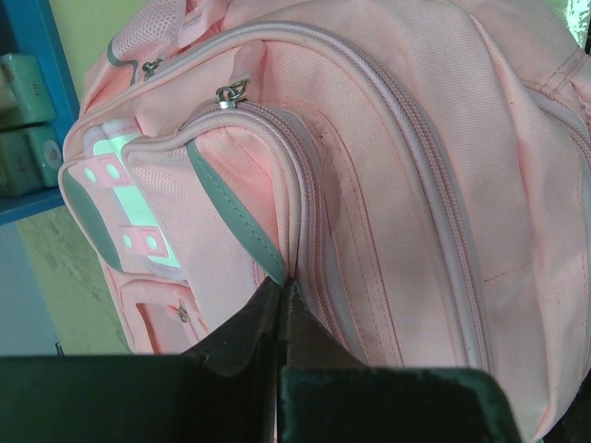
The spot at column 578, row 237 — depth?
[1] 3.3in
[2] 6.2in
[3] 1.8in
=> 2
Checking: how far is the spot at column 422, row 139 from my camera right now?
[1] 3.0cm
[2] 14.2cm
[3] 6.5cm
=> 2
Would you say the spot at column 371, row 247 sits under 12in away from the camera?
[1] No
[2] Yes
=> 2
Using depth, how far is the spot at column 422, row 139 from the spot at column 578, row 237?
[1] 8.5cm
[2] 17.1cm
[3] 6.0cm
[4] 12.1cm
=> 1
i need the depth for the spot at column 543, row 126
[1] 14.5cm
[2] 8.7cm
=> 1
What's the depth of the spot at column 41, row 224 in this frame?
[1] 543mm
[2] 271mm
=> 1
